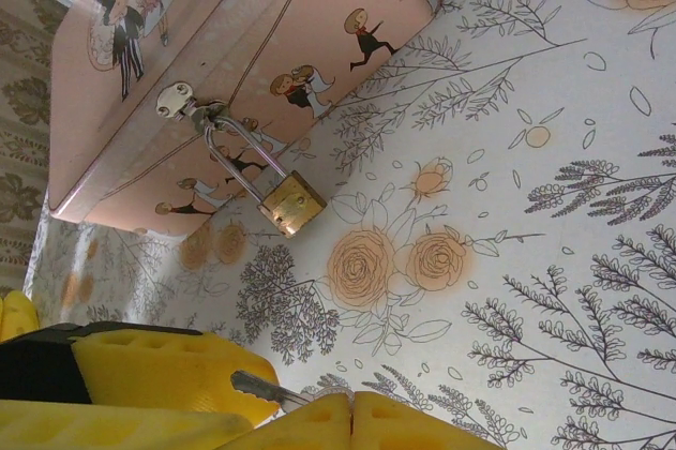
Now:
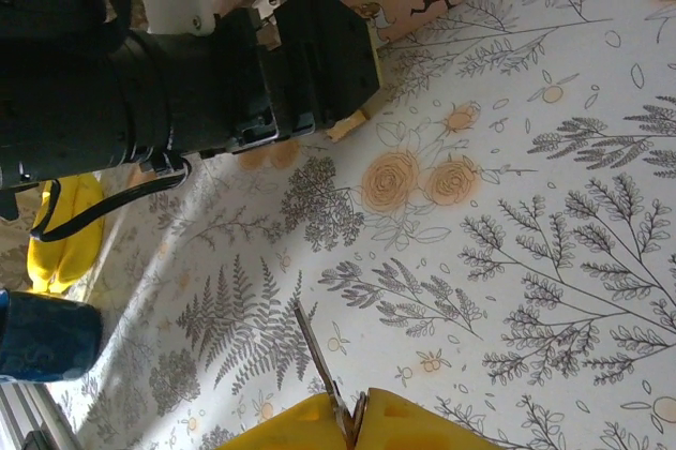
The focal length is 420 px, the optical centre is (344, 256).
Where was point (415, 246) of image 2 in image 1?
[410, 348]
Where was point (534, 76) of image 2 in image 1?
[508, 118]
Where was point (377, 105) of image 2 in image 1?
[326, 175]
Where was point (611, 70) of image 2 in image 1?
[603, 98]
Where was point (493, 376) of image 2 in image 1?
out of view
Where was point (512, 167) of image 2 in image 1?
[510, 233]
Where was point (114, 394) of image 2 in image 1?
out of view
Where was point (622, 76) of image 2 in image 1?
[621, 104]
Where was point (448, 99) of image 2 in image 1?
[409, 157]
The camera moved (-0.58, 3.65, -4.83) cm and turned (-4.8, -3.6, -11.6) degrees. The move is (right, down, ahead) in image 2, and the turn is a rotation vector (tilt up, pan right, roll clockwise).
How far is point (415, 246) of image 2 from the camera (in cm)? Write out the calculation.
Same point in image 1: (410, 348)
Lens distortion: small
Without the rotation = (410, 348) rotated by (4.8, 3.6, 11.6) degrees = (420, 327)
Shift in y = 327 − 246 = 81 px
Pixels from centre = 327 − 256 = 71 px
Depth = (focal length × move down − pixels from centre × move ahead) ÷ shift = (420 × 3.65 − 71 × (-4.83)) ÷ 81 = (1533 − (-342.93)) ÷ 81 = 1875.93 ÷ 81 = 23.2 cm
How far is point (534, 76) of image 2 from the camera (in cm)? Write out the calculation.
Same point in image 1: (508, 118)
Lens distortion: small
Without the rotation = (508, 118) rotated by (4.8, 3.6, 11.6) degrees = (574, 115)
Shift in x = 574 − 534 = 40 px
Pixels from centre = 574 − 344 = 230 px
Depth = (focal length × move right − pixels from centre × move ahead) ÷ shift = (420 × (-0.58) − 230 × (-4.83)) ÷ 40 = (-243.6 − (-1110.9)) ÷ 40 = 867.3 ÷ 40 = 21.7 cm
